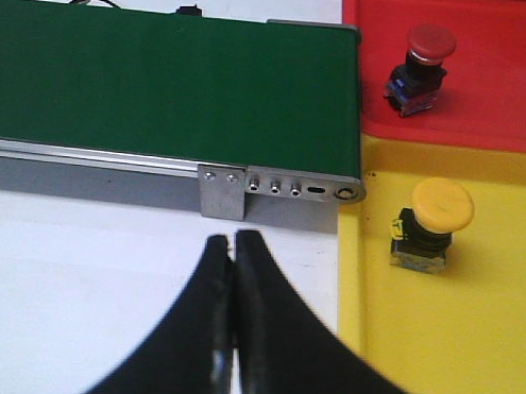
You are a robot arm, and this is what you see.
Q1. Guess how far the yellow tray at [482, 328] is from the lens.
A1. ~351 millimeters

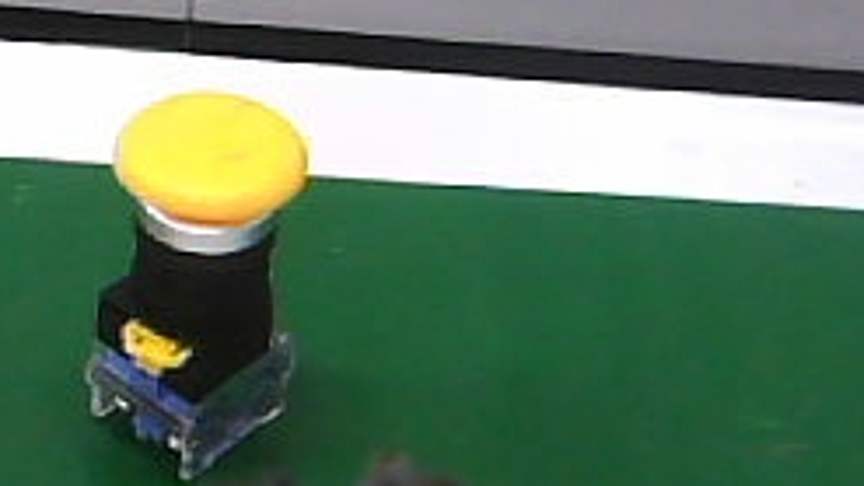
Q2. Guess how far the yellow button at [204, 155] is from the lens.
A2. ~331 millimeters

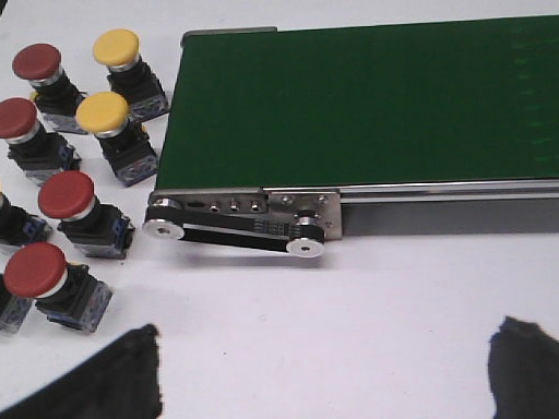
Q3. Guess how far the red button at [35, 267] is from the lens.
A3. ~339 millimeters

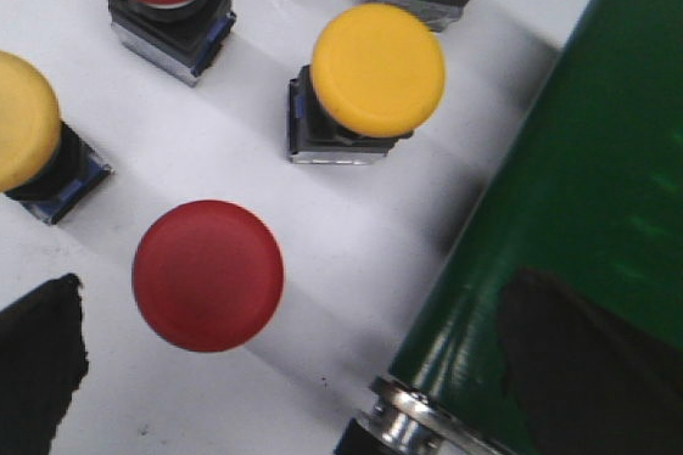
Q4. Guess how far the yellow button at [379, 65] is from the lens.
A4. ~165 millimeters

